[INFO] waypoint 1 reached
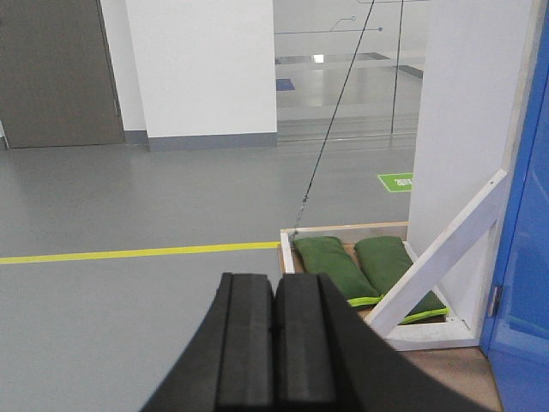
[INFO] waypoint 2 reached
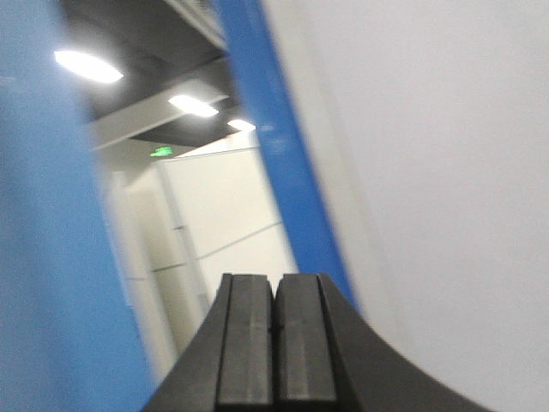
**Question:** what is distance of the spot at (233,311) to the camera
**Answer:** 0.3 feet

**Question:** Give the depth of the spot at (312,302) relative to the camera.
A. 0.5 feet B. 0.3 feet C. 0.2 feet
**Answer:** B. 0.3 feet

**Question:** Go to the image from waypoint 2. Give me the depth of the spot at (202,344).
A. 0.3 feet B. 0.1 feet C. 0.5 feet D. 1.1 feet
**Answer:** A. 0.3 feet

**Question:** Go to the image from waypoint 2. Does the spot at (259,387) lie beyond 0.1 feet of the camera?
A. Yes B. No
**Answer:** A. Yes

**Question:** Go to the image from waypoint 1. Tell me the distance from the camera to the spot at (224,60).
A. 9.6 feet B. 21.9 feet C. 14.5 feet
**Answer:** A. 9.6 feet

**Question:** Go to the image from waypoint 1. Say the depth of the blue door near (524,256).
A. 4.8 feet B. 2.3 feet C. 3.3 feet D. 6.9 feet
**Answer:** C. 3.3 feet

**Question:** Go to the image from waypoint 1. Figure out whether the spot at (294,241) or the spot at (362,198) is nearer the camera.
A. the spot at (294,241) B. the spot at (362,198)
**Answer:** A. the spot at (294,241)

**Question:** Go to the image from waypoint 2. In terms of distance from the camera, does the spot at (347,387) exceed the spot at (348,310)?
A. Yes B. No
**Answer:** B. No

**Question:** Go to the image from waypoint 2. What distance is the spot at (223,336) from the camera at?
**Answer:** 0.3 feet

